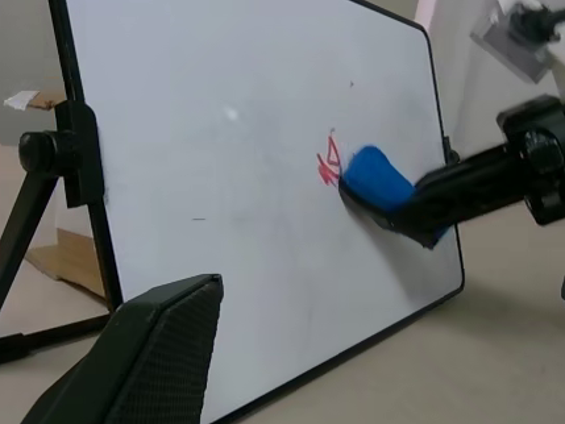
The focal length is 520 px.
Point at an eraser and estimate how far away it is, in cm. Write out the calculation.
Location: (374, 179)
Opposite edges: (352, 157), (400, 204)
Apparent size = √((400 − 352)² + (204 − 157)²) = 67 px
Real size ≈ 3.6 cm
Depth = focal length × real size / apparent size = 520 × 3.6 / 67 = 27.9 cm
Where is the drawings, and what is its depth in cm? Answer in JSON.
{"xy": [328, 163], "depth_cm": 26.6}
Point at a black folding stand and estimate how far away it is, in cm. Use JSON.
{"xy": [16, 228], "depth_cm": 17.5}
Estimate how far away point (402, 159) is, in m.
0.33
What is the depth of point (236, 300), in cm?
21.0
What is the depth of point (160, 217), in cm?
18.6
